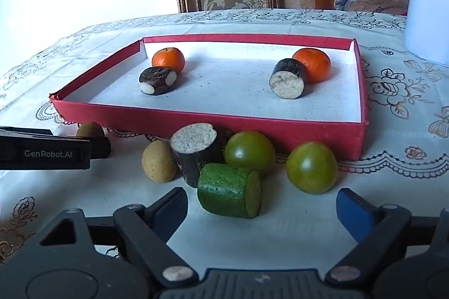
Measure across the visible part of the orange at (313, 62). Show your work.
Actual span ≈ 4.1 cm
Endpoints: (304, 47), (324, 79)
Apparent span = √((324 - 304)² + (79 - 47)²) = 38 px
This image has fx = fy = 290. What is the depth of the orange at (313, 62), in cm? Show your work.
Depth = focal length × actual span / apparent span = 290 × 4.1 / 38 = 31.3 cm
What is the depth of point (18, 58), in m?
0.83
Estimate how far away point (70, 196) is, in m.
0.18
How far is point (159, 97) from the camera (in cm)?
30.8
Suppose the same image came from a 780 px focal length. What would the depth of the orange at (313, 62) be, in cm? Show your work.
Depth = focal length × actual span / apparent span = 780 × 4.1 / 38 = 84.2 cm
